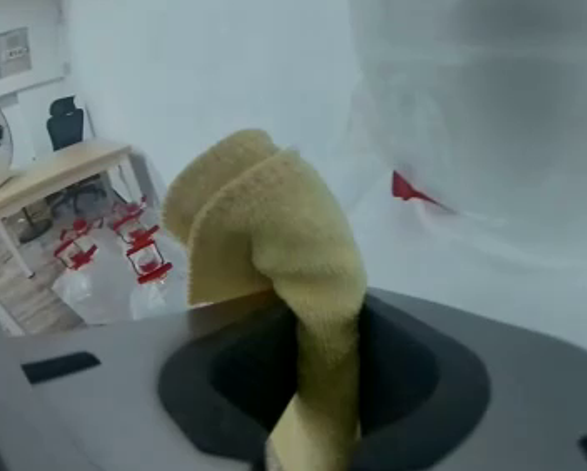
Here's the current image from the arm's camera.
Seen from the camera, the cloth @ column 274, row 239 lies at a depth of 3.5 inches.
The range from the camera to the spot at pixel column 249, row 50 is 16.0 inches.
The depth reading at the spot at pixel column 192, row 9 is 17.7 inches.
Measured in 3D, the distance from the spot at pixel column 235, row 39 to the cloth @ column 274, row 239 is 20.5 inches.
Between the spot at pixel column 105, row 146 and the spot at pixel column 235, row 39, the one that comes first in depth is the spot at pixel column 235, row 39.
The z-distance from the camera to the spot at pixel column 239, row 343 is 3.0 inches.
